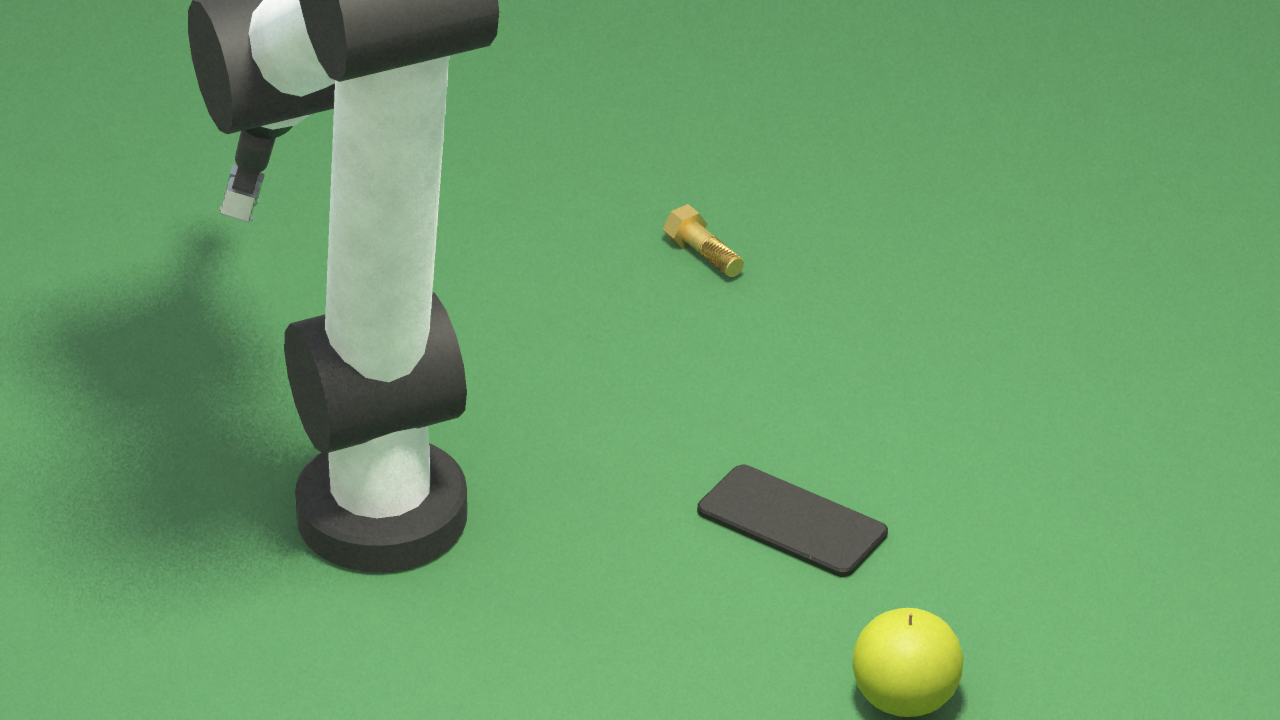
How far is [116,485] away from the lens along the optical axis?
3178 mm

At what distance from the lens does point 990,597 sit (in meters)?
3.076

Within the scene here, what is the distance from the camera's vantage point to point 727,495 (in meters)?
3.158

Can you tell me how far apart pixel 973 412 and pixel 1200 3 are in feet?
2.161

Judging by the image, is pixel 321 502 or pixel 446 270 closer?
pixel 321 502

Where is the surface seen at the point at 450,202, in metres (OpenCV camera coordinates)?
(-0.166, -0.138, 3.479)

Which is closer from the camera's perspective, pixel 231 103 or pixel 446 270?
pixel 231 103

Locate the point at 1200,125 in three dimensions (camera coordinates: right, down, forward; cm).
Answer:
(50.4, -21.1, 357.4)

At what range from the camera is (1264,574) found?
10.162 feet

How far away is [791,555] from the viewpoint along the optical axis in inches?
122.45

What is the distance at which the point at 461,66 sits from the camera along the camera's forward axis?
3645 mm

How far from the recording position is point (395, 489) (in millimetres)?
3080

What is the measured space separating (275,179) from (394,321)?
586mm

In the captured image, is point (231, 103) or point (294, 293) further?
point (294, 293)

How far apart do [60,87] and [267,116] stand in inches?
28.17

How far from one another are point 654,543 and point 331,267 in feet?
1.210

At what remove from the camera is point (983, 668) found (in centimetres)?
301.3
